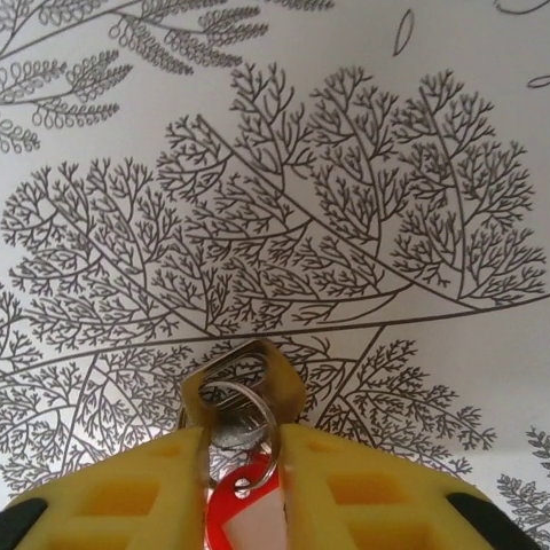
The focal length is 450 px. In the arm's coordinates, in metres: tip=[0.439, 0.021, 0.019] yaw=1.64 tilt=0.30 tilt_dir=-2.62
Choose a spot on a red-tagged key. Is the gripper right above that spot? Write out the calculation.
Red-tagged key: at (233, 426)
Going straight down, the gripper lands at: (247, 430)
Gap right in the picture ≈ -0.003 m
Gap up in the picture ≈ 0.000 m
Picture right, in the arm's axes = (cos(yaw), sin(yaw)) = (cos(1.64), sin(1.64)) = (-0.069, 0.998)
Picture up, in the arm's axes = (-sin(yaw), cos(yaw)) = (-0.998, -0.069)
Move = gap right · picture right + gap up · picture up = -0.003 · (-0.069, 0.998) + 0.000 · (-0.998, -0.069) = (0.000, -0.003) m
Goal = tip + move = (0.439, 0.021) + (0.000, -0.003) = (0.439, 0.018) m
Distance to move = √(0.000² + (-0.003)²) = 0.003 m
Lined up (within 0.02 m)? 0.003 < 0.02, so yes
